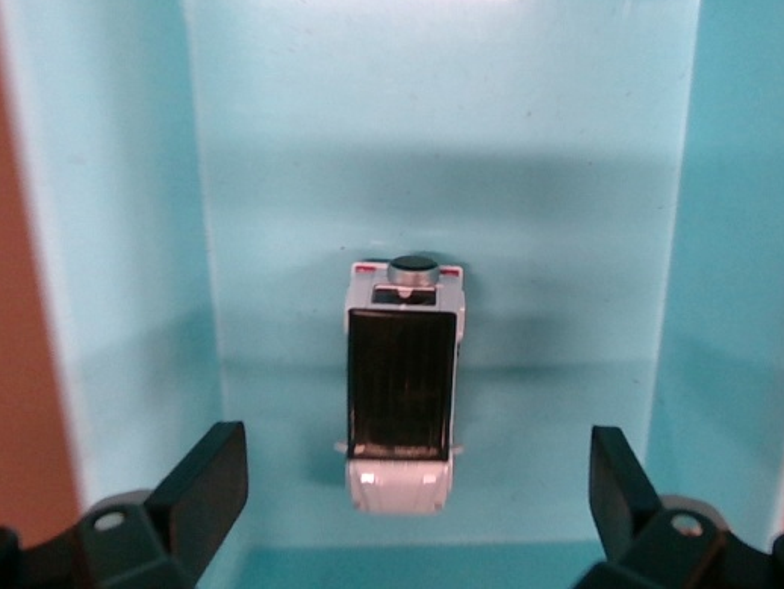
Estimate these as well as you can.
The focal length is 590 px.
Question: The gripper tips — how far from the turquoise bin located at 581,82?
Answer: Straight-line range from the fingertips to the turquoise bin located at 581,82: 6.7 inches.

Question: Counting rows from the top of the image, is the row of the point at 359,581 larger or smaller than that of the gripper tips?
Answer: The row number is larger for the point at 359,581.

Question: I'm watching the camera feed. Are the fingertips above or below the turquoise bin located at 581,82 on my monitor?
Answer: The fingertips appear below the turquoise bin located at 581,82 in the picture.

